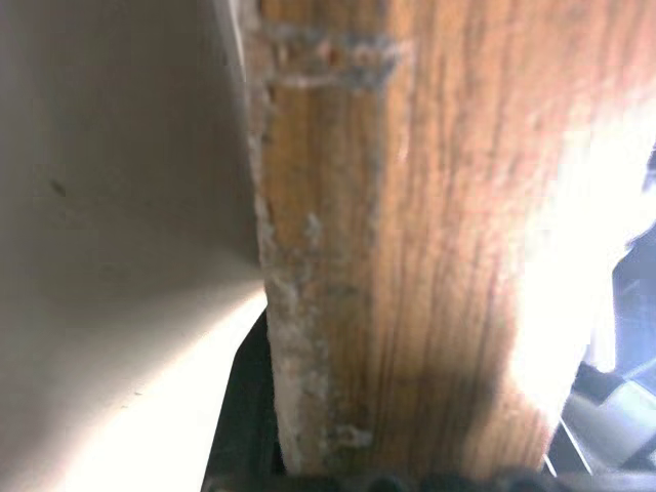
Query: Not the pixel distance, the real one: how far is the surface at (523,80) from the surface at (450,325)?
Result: Around 2.8 centimeters.
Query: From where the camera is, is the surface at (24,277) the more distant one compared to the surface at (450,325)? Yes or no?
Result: Yes.
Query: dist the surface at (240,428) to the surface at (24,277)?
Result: Just about 4.7 centimeters.
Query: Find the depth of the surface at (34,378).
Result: Around 7.7 centimeters.
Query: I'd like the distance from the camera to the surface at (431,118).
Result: Roughly 3.9 centimeters.
